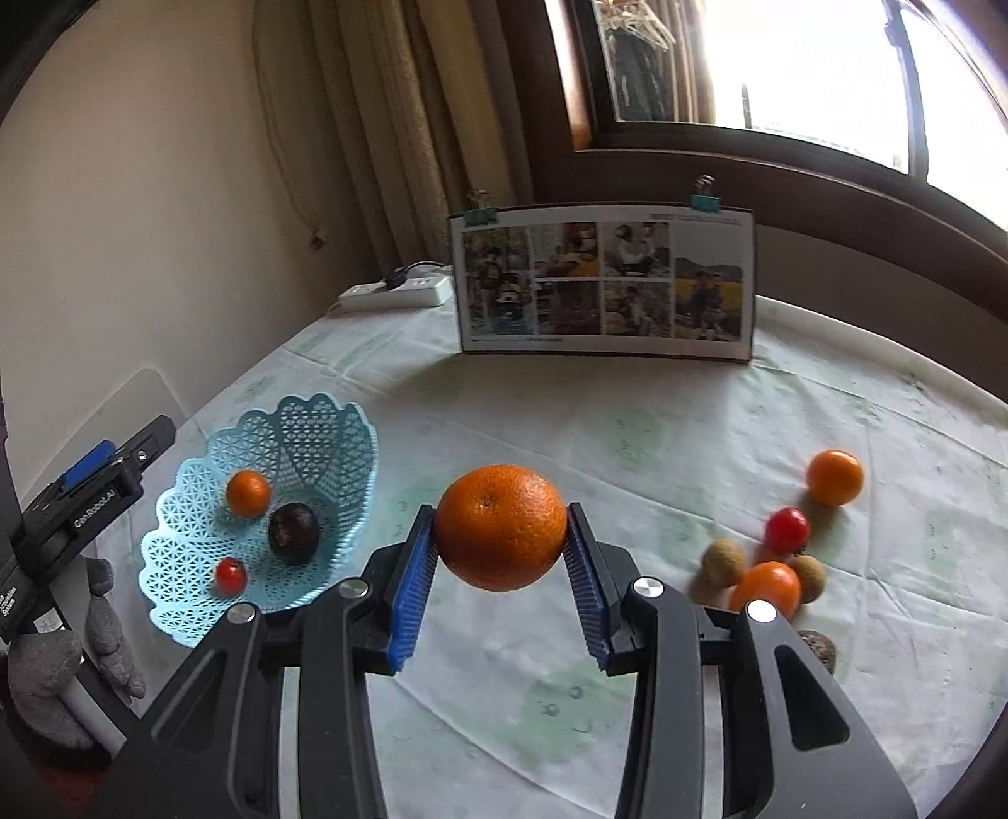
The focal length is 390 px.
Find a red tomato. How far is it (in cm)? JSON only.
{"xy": [789, 530], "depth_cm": 16.8}
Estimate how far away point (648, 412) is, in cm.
28.9
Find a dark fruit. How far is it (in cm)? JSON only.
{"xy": [292, 524], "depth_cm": 22.3}
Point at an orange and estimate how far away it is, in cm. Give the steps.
Pixel: (502, 518)
Opposite edges: (433, 528), (566, 528)
Size in the image = 566 − 433 = 133 px
Real size ≈ 3.7 cm
Depth = focal length × real size / size in the image = 390 × 3.7 / 133 = 10.8 cm
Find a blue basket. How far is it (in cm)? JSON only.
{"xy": [316, 447], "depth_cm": 29.3}
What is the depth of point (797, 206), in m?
0.438
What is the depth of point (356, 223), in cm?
83.3
